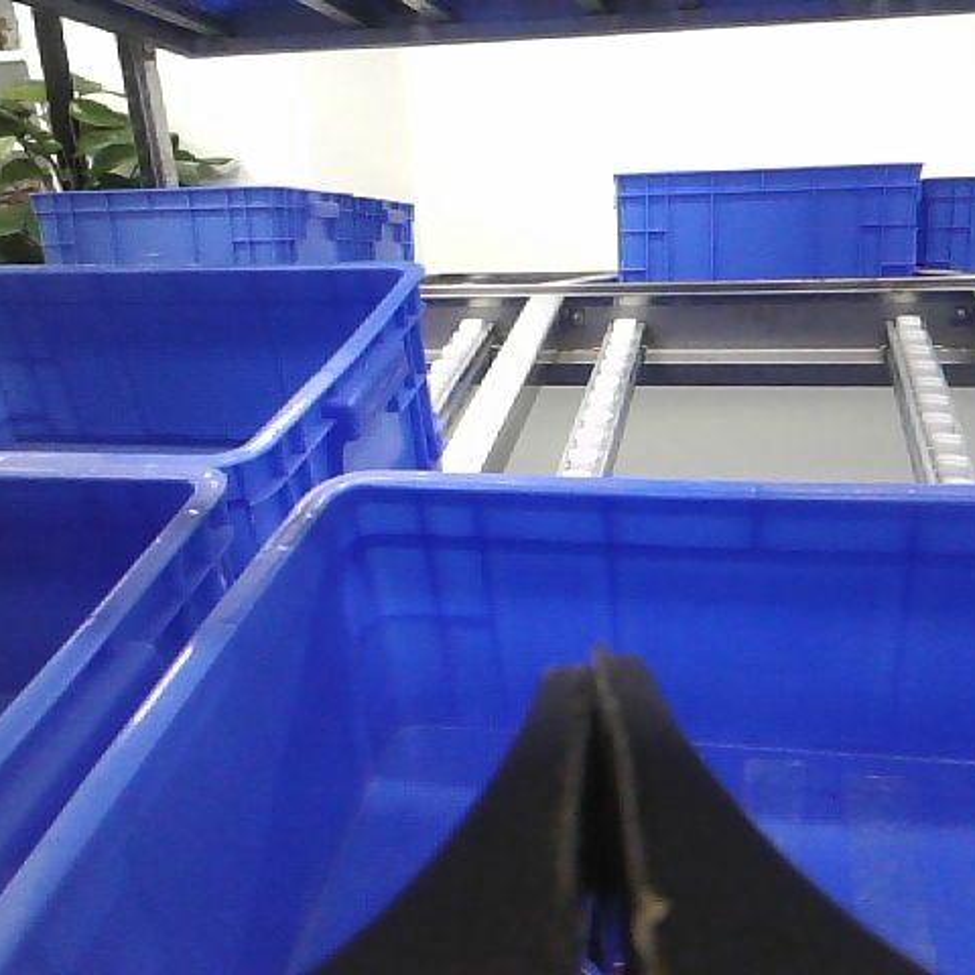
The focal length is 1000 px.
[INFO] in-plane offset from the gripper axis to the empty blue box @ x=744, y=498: 7.2 centimeters right and 10.4 centimeters down.
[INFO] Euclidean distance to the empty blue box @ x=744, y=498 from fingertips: 34.9 centimeters.
